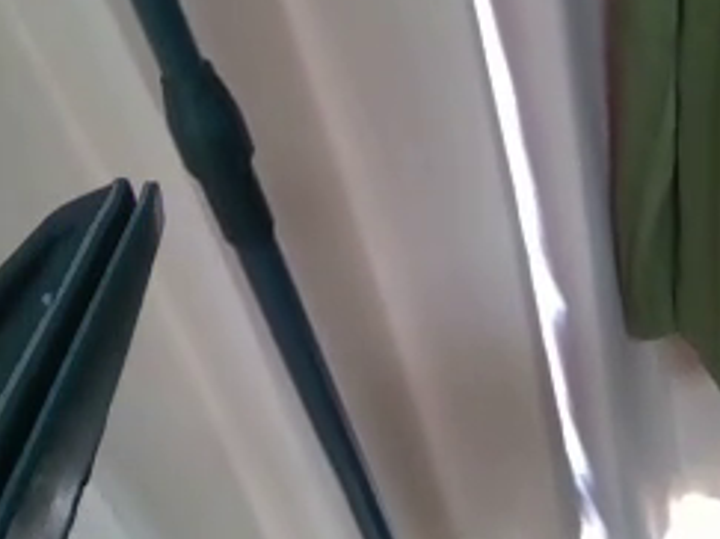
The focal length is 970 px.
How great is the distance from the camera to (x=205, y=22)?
2.096ft

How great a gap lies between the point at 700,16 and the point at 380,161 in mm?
257

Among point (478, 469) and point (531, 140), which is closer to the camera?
point (531, 140)

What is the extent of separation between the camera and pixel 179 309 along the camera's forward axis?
813 mm

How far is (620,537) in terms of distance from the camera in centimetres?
101.1

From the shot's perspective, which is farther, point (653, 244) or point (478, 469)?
point (478, 469)

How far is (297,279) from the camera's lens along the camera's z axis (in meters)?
0.79

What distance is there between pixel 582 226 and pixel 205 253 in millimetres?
281

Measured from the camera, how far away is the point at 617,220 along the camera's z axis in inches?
28.91

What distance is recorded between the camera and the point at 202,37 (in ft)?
2.10

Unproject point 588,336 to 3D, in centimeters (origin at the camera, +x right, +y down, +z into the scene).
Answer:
(19.0, 5.8, 80.7)

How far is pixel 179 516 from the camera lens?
0.94 metres

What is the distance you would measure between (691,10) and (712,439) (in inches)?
21.31

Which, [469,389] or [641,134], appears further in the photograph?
[469,389]

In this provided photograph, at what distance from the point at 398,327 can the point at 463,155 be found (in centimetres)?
22.4

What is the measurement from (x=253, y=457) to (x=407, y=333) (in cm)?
20.9

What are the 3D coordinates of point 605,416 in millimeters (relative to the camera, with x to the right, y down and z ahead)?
(224, 136, 878)

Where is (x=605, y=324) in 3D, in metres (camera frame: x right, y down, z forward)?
(0.205, 0.047, 0.804)

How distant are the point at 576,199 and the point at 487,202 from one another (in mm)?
65

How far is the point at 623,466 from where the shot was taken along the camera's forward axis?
0.93 meters

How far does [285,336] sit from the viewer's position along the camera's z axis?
528 millimetres
